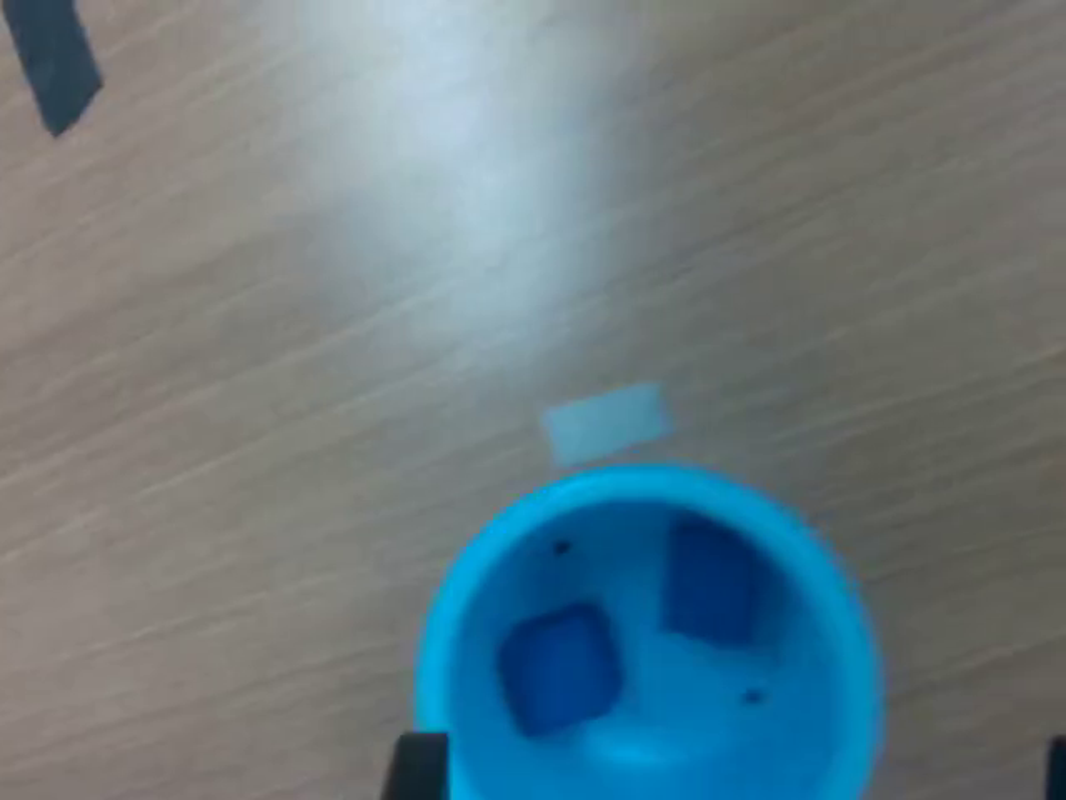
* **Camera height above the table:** 29.1 cm
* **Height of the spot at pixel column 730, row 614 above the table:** 1.5 cm
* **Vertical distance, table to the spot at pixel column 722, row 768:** 2.0 cm
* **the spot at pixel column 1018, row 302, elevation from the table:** 0.0 cm
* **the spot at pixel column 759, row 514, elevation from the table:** 7.4 cm
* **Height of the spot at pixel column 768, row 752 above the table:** 2.7 cm
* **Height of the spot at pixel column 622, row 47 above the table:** 0.0 cm
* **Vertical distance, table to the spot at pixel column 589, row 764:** 1.7 cm
